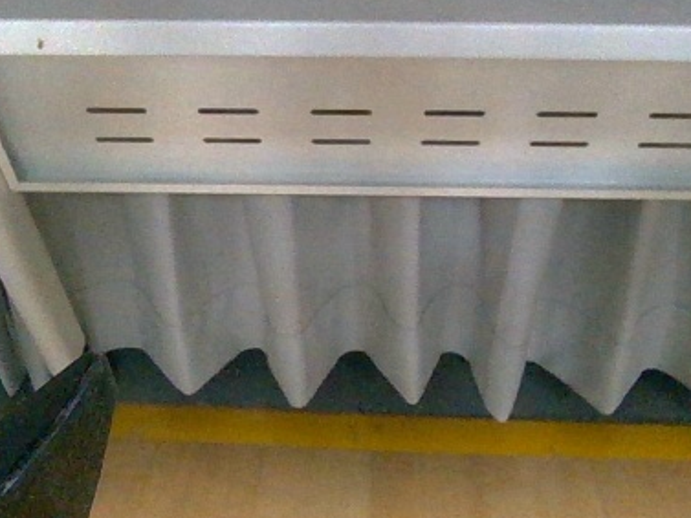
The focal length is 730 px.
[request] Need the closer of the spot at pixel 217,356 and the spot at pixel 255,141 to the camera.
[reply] spot at pixel 255,141
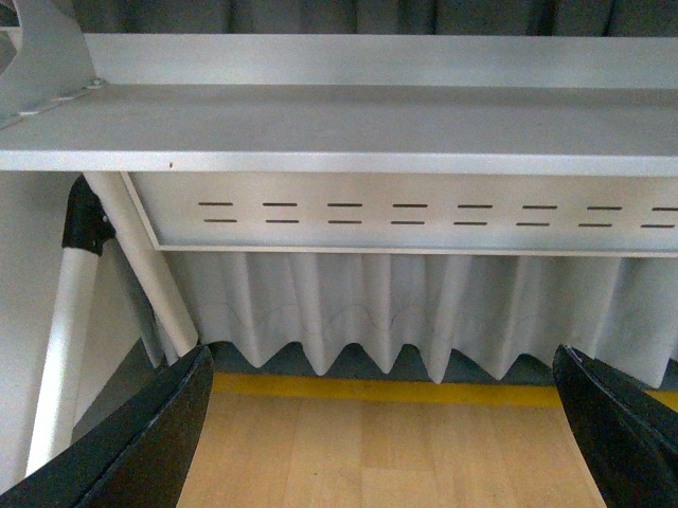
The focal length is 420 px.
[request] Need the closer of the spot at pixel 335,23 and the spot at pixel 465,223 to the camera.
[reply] spot at pixel 335,23
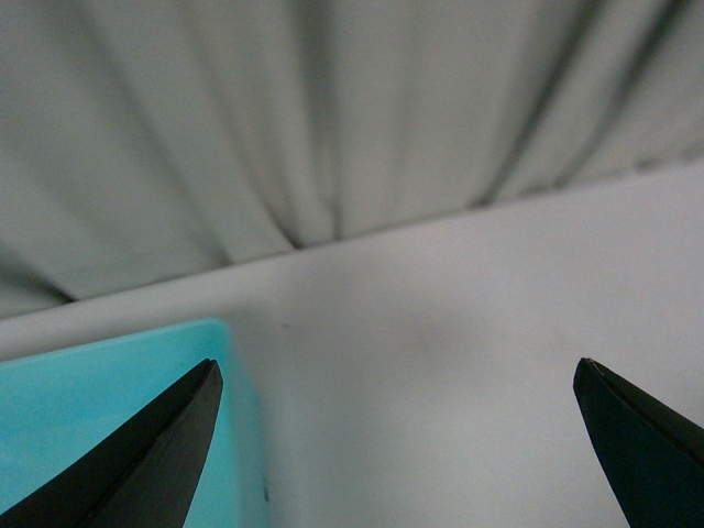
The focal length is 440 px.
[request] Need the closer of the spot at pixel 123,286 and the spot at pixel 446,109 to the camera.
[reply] spot at pixel 446,109
